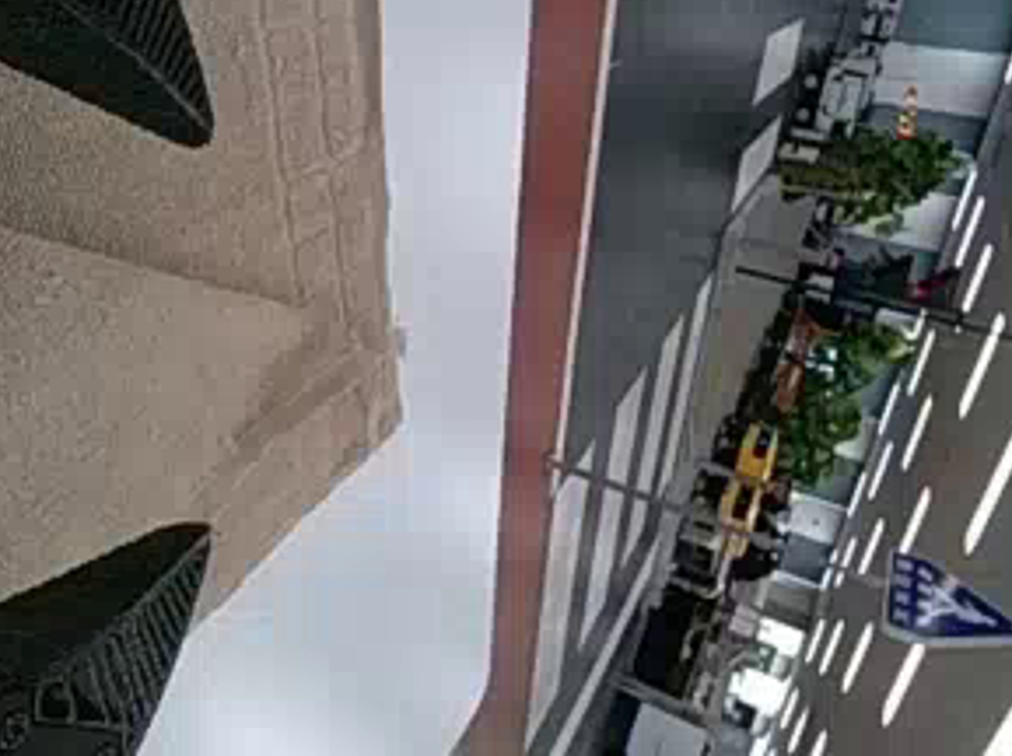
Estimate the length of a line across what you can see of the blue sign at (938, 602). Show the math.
Real span: about 42.5 cm
Edge pixels: (888, 595), (999, 611)
Span in pixels = sqrt((999 - 888)^2 + (611 - 595)^2) = 112 px
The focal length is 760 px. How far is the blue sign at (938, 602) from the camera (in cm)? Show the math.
Depth = focal length * real span / span in pixels = 760 * 42.5 / 112 = 288.4 cm
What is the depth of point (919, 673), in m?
6.542
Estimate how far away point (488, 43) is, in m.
0.468
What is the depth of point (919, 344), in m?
12.891
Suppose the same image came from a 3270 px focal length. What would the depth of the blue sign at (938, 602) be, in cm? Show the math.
Depth = focal length * real span / span in pixels = 3270 * 42.5 / 112 = 1240.8 cm
